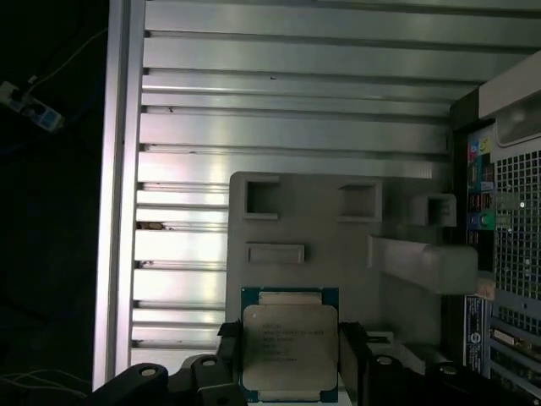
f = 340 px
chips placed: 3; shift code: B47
Operator: what depth is the spot at (51, 212) at
Robot: Somewhere near 1120 mm.
Operator: Relative to the camera, is the cpu at (289, 342) nearer than the grey plastic tray at (338, 241)? True or false?
Robot: true
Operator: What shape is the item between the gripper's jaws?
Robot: Roughly square and flat
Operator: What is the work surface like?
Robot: Grooved, silvery metal
Operator: In terms of depth, which comes first from the camera: the point at (390, 167) or the point at (12, 222)?
Robot: Looks like the point at (390, 167).
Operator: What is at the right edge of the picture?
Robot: A computer case with ports
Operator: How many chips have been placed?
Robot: 3 chips
